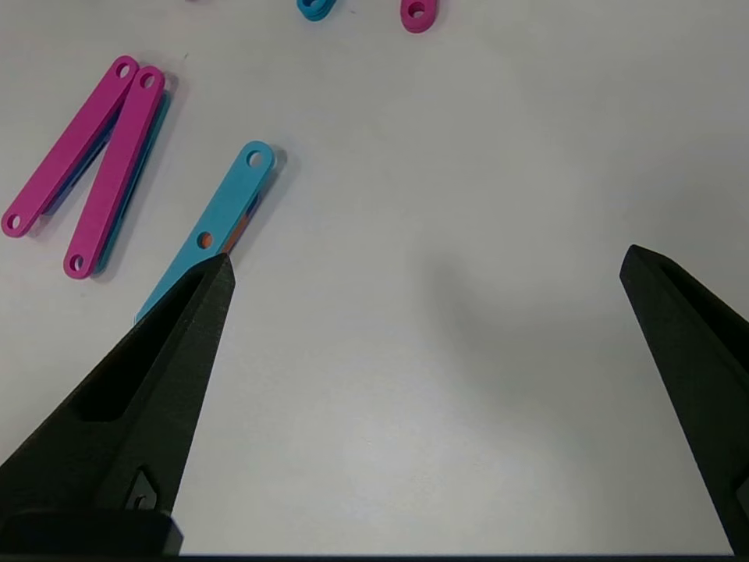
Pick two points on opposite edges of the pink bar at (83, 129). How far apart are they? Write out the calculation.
True span ≈ 12.9 cm
Endpoints: (8, 235), (134, 60)
Span in pixels = √((134 - 8)² + (235 - 60)²) = 216 px
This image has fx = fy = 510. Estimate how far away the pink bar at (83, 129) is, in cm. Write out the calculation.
Distance = focal length · true span / span in pixels = 510 · 12.9 / 216 = 30.5 cm
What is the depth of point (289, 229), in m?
0.27
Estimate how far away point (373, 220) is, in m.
0.25
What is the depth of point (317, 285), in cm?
25.6
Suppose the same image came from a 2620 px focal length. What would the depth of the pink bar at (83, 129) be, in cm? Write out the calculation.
Distance = focal length · true span / span in pixels = 2620 · 12.9 / 216 = 156.5 cm
